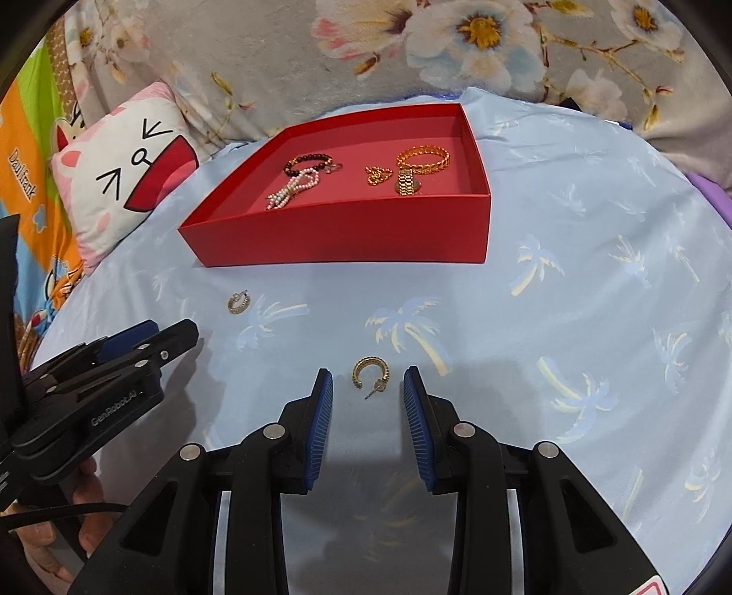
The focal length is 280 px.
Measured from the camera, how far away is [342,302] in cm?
17.0

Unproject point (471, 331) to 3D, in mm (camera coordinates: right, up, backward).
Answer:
(54, -12, -139)

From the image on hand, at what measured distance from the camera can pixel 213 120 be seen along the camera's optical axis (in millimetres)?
457

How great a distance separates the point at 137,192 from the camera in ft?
1.245

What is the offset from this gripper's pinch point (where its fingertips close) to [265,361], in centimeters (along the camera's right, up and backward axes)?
(-6.0, 0.6, -2.4)

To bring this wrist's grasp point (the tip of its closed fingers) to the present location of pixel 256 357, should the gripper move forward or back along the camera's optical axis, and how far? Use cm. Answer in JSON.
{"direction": "forward", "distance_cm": 2.8}

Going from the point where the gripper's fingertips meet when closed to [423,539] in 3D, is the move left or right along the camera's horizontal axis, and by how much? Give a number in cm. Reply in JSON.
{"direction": "right", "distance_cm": 2.1}

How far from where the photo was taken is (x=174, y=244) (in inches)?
11.44

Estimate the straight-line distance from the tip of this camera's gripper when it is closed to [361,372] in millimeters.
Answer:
11

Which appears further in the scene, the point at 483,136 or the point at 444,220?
the point at 483,136

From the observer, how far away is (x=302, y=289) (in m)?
0.185

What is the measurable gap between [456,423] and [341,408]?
0.203 feet

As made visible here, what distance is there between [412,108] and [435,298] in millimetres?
271

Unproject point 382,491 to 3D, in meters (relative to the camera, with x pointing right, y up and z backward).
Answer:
(0.006, -0.076, -0.099)

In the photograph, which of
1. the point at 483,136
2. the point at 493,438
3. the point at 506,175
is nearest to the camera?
the point at 493,438

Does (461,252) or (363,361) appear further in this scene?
(461,252)

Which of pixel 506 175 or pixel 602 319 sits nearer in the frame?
pixel 602 319

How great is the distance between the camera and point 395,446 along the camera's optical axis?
0.111 meters

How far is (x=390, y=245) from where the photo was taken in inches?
6.75

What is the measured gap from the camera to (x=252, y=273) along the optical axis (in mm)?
209

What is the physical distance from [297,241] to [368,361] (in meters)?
0.098

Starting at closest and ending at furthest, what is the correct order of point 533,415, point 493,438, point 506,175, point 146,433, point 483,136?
point 493,438, point 533,415, point 146,433, point 506,175, point 483,136

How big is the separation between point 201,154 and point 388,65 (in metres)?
0.420

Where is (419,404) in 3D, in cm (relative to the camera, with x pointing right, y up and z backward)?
(1.8, -3.4, -9.3)

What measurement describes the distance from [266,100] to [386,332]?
534 mm

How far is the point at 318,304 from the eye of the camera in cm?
17.4

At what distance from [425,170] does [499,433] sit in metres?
0.235
